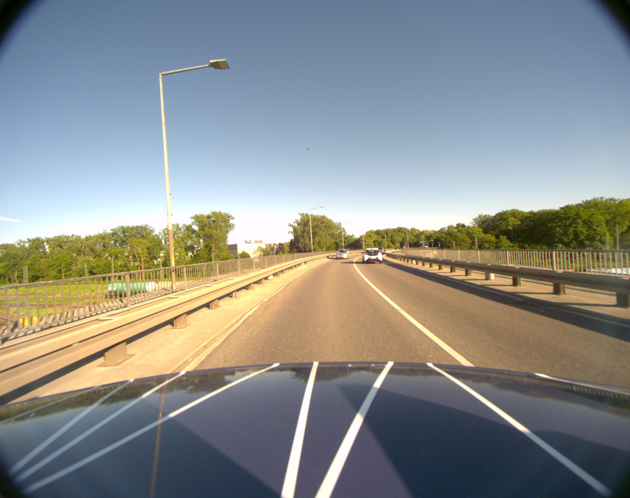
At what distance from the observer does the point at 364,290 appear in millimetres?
8252

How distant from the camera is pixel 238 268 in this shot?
13.5m

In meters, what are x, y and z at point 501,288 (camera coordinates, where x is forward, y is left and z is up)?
(7.60, -6.38, -1.28)

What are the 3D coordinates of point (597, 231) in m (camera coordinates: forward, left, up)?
(78.59, -99.73, 6.98)

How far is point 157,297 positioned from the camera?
25.9ft

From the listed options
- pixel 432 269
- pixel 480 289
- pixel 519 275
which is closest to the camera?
pixel 519 275

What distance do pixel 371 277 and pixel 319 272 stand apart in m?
3.93

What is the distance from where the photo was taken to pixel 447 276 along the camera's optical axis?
10.8 meters

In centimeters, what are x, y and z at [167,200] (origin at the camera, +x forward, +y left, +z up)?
(843, 567, 195)

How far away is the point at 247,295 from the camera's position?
7.88 meters

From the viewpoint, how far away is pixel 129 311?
247 inches

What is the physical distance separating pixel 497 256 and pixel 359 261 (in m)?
13.0

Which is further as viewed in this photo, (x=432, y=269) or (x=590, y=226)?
(x=590, y=226)

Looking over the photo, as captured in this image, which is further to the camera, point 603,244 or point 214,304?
point 603,244

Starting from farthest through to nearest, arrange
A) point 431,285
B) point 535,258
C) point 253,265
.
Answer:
1. point 253,265
2. point 535,258
3. point 431,285

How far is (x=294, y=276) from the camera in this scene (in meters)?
12.9

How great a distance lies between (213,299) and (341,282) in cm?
619

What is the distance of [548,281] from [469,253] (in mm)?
9224

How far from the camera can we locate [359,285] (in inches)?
372

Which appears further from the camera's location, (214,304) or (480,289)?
(480,289)

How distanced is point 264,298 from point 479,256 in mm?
13206

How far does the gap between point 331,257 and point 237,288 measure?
27631 mm

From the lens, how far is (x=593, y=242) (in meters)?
78.6
